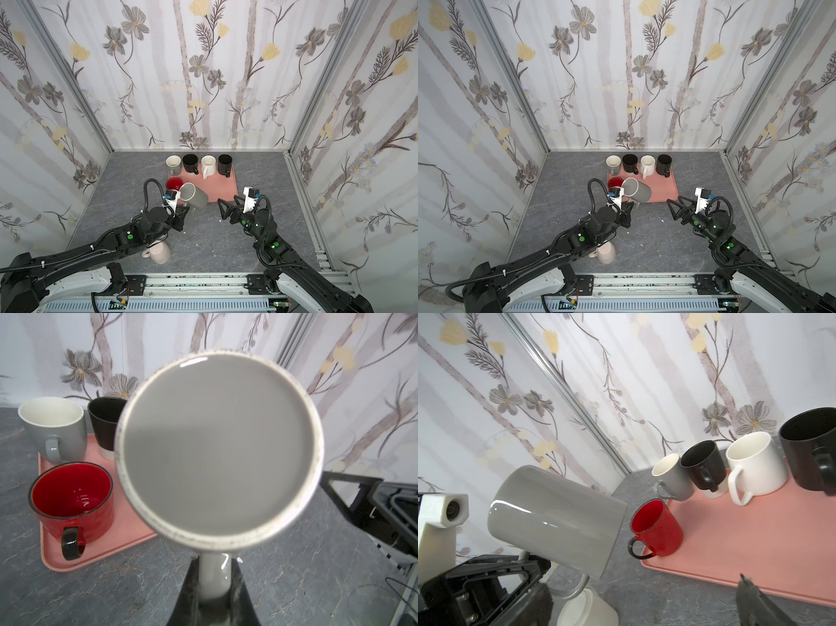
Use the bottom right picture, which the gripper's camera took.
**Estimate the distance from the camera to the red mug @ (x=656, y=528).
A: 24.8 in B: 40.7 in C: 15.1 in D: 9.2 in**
C: 15.1 in

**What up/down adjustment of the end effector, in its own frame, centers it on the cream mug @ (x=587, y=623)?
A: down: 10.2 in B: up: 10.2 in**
A: down: 10.2 in

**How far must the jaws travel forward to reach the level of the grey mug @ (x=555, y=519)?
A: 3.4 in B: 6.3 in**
A: 3.4 in

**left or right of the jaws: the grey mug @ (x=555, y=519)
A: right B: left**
B: left

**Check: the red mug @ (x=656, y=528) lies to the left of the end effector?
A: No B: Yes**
A: No

